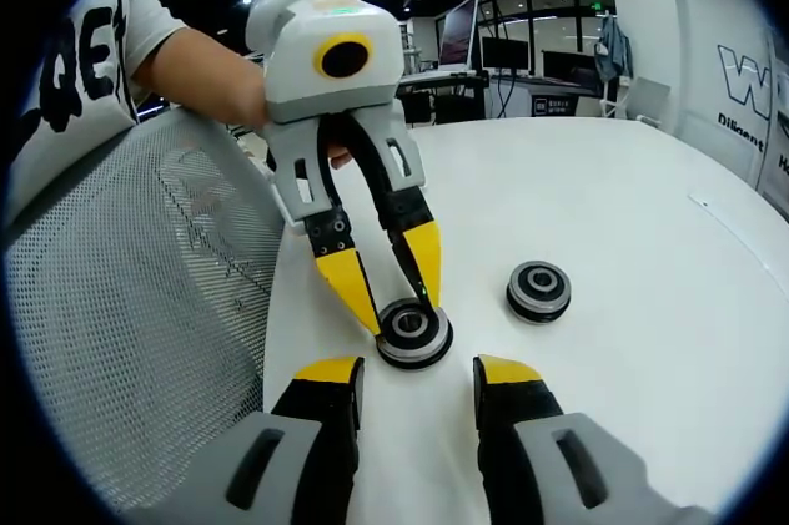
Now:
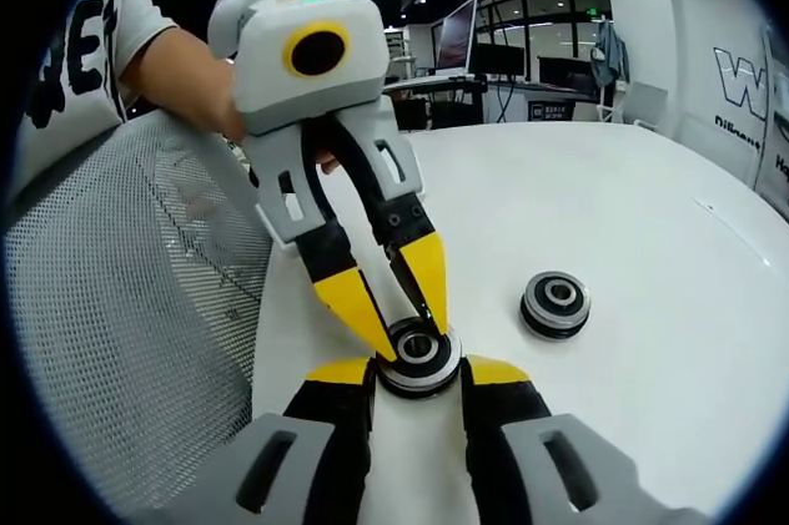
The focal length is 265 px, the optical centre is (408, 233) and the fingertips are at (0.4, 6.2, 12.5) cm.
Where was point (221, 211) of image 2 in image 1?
[226, 205]
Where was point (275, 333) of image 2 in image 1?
[285, 311]
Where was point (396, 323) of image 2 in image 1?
[393, 303]
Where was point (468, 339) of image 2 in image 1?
[457, 320]
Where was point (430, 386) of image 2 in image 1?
[419, 357]
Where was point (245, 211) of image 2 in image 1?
[252, 203]
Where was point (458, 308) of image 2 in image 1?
[449, 291]
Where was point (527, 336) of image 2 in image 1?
[511, 318]
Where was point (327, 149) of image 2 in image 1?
[342, 143]
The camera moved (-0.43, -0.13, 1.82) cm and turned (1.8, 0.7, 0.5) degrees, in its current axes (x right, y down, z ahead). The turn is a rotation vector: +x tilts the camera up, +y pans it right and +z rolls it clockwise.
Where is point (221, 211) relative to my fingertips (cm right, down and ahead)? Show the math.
Match in image 1: (226, 205)
Lens distortion: too large to triangulate
Depth by eye ~ 20.6 cm
Right of the camera ~ -17.8 cm
Down from the camera ~ -2.2 cm
From the fingertips = (right, down, depth) - fingertips = (-17.8, -2.2, 20.6) - (0.4, 6.2, 12.5) = (-18.2, -8.4, 8.1) cm
Between the fingers? no
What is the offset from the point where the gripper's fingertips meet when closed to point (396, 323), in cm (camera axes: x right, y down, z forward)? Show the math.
Match in image 1: (393, 303)
Lens distortion: too large to triangulate
Depth by eye ~ 13.1 cm
Right of the camera ~ -0.6 cm
Down from the camera ~ 4.6 cm
From the fingertips = (right, down, depth) - fingertips = (-0.6, 4.6, 13.1) - (0.4, 6.2, 12.5) = (-1.0, -1.6, 0.6) cm
Between the fingers? maybe
